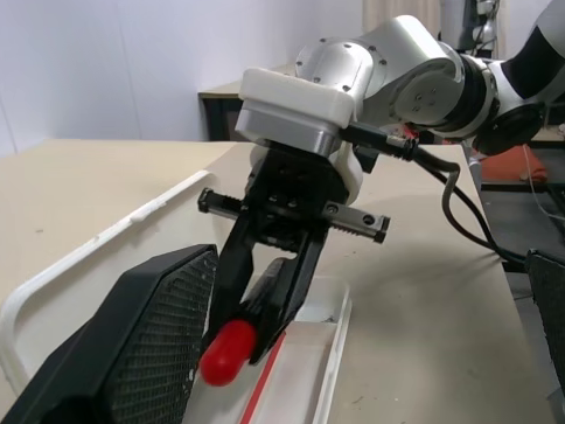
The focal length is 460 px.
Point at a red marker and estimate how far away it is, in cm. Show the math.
Pixel: (227, 356)
Opposite edges: (207, 383), (249, 323)
Apparent size = √((249 − 207)² + (383 − 323)²) = 73 px
True size ≈ 3.3 cm
Depth = focal length × true size / apparent size = 460 × 3.3 / 73 = 20.8 cm
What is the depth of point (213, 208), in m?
0.26
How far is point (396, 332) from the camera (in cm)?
33.2
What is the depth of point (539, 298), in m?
0.10
